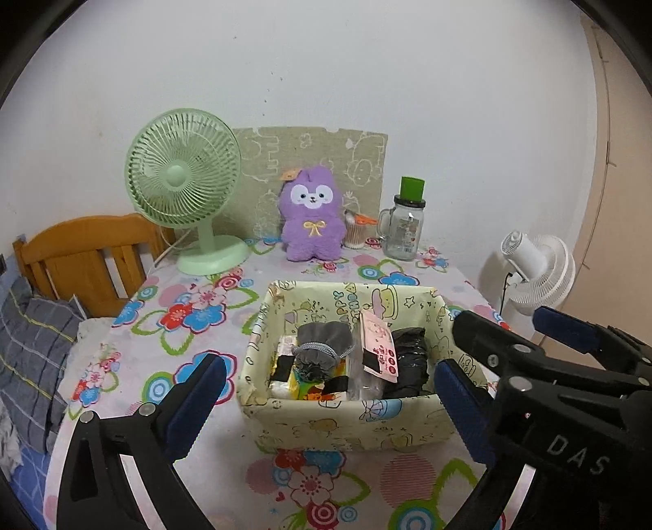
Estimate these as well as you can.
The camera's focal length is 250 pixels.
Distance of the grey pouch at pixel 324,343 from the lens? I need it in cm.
22.6 centimeters

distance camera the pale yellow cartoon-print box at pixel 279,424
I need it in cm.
16.0 centimeters

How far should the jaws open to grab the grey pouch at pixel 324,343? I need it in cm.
5.6 centimeters

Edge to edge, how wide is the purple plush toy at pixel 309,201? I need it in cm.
12.2 centimeters

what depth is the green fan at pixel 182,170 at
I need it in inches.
12.6 inches

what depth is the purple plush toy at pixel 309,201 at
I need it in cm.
51.3 centimeters

